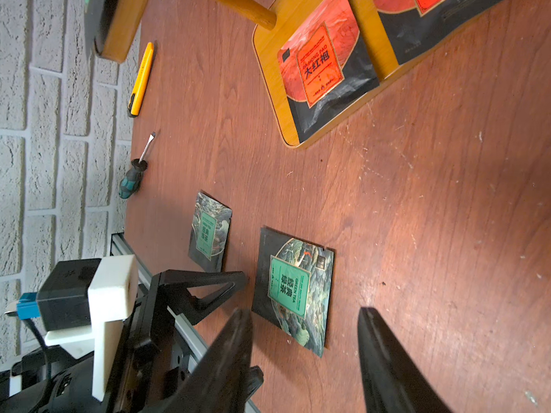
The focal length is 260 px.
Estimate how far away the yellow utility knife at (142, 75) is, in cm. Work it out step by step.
Actual size ~ 14.7 cm
Endpoints: (131, 117), (151, 43)
Size in pixels = sqrt((151 - 131)**2 + (117 - 43)**2) = 77 px
Depth = focal length * actual size / size in pixels = 260 * 14.7 / 77 = 49.6 cm
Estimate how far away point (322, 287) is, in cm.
21.5
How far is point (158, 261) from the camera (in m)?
0.449
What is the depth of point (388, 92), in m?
0.182
